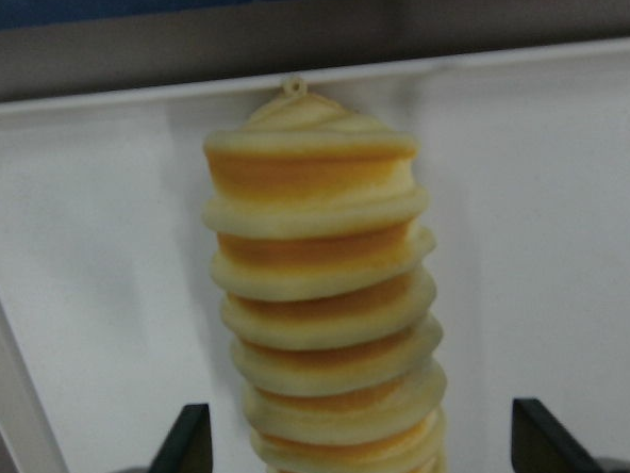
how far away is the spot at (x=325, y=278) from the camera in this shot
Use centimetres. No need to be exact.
13 centimeters

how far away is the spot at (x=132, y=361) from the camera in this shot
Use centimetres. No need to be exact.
19 centimeters

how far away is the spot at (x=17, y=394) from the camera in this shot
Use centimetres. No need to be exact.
20 centimeters

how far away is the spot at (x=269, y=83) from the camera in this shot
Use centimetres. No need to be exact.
14 centimeters

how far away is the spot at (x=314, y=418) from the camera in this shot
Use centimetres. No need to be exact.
15 centimeters

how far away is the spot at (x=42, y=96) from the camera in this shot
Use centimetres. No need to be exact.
16 centimeters

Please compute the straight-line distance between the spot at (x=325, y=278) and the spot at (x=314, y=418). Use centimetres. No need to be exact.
5 centimeters

